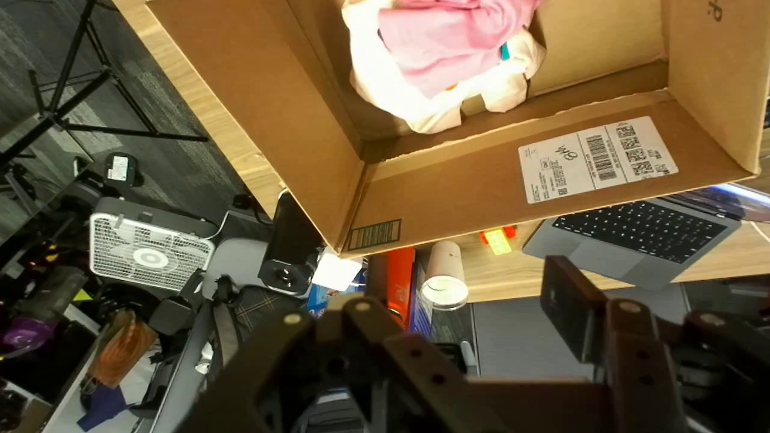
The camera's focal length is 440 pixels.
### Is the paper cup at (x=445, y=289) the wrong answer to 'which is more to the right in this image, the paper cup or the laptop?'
Yes

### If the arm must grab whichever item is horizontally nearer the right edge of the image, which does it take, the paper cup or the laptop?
The laptop

